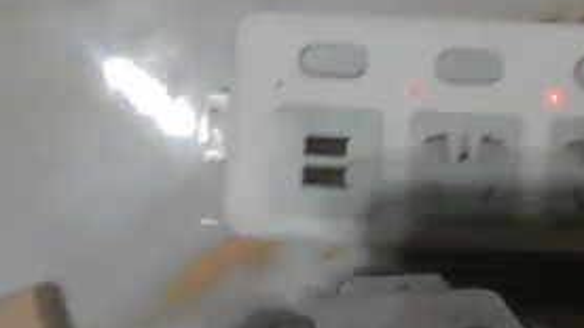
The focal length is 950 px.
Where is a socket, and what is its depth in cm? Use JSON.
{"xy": [326, 138], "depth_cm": 29.1}
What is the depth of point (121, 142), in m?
0.32
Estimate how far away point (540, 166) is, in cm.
29.0
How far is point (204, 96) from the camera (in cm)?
32.2
